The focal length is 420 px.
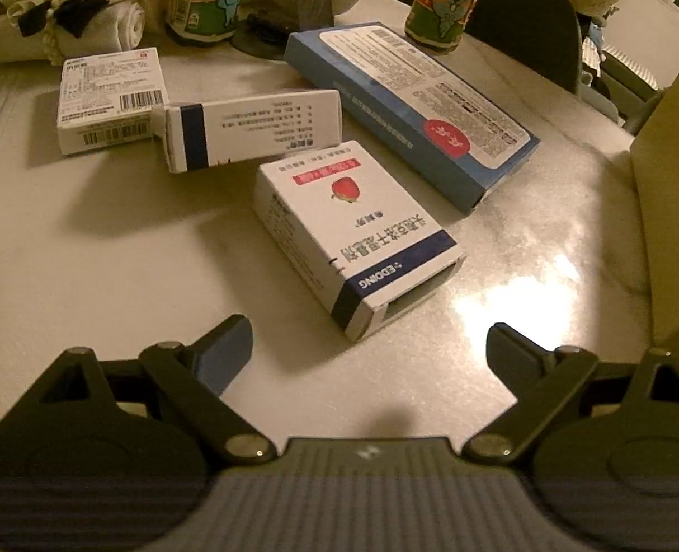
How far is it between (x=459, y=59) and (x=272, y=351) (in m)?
0.368

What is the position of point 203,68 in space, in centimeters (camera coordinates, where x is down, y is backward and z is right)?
(-14.7, -26.5, -10.1)

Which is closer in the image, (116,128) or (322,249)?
(322,249)

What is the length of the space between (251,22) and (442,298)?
11.03 inches

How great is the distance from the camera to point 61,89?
18.8cm

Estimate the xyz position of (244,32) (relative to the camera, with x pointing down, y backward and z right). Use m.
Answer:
(-0.202, -0.304, -0.084)

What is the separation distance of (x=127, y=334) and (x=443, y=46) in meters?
0.379

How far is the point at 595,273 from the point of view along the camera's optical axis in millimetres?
238

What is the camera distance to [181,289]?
6.68 inches

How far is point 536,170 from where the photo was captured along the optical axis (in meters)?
0.291

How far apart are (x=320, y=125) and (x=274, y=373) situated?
115 millimetres

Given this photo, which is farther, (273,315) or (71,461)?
(273,315)

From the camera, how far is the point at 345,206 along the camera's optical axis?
17.8 centimetres

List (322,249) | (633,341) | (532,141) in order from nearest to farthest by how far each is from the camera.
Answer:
(322,249) → (633,341) → (532,141)

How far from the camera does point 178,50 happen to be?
0.270 m

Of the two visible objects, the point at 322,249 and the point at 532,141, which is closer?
the point at 322,249

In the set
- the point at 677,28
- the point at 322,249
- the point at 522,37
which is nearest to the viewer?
the point at 322,249

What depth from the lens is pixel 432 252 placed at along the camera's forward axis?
177mm

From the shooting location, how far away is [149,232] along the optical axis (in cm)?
18.1

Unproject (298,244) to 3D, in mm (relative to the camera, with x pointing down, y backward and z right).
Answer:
(-13, -175, -17)

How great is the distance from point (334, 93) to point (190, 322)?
0.404 ft

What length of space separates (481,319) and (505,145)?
0.128 metres

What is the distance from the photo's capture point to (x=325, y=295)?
0.567 ft
